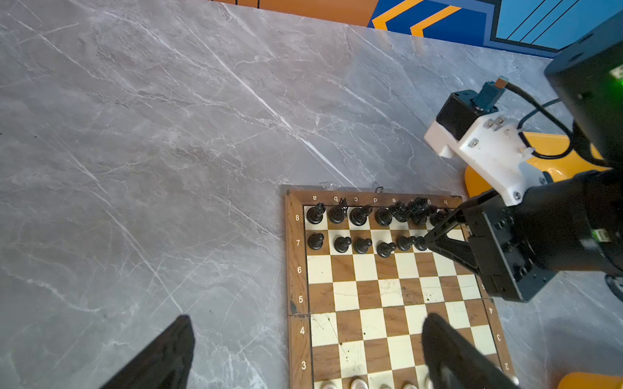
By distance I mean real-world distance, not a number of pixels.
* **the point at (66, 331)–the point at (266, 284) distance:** 0.162 meters.
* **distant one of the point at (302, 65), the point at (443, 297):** The point at (302, 65).
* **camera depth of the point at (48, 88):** 0.268 meters.
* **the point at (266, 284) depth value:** 0.254 meters.
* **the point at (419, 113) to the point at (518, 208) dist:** 0.259 meters.
